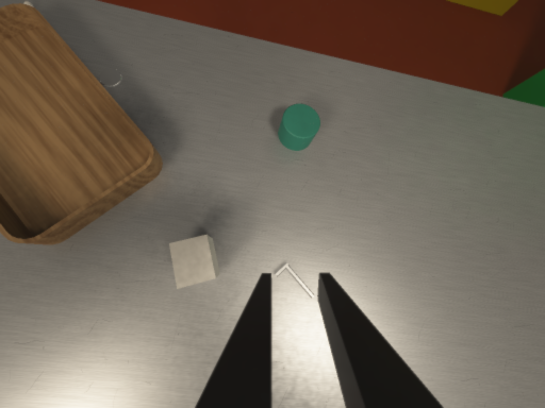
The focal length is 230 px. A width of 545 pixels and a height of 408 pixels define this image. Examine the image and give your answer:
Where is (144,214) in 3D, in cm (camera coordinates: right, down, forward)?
(-13.4, 1.1, 24.3)

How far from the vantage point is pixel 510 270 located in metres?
0.290

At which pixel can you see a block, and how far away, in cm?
[194,260], 19.4 cm

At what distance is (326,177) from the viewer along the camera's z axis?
282 mm

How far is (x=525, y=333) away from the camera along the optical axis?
0.274 m

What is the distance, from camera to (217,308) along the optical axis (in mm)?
233

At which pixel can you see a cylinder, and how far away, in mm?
[298, 126], 255 mm

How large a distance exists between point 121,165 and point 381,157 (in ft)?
1.004

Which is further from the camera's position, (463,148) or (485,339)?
(463,148)

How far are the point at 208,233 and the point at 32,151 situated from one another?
19.7cm

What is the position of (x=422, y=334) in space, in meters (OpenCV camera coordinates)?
(0.165, 0.144, 0.256)

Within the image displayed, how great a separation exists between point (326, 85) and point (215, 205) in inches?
8.57

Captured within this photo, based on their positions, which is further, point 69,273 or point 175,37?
point 175,37

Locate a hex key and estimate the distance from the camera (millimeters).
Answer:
[295, 276], 246 millimeters

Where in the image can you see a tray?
[60,136]

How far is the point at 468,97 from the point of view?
0.344m

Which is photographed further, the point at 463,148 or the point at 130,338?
the point at 463,148

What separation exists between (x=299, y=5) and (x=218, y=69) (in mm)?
1241

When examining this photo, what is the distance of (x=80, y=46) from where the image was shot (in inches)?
10.79

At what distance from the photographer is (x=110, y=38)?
0.924ft

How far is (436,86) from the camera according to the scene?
0.340m
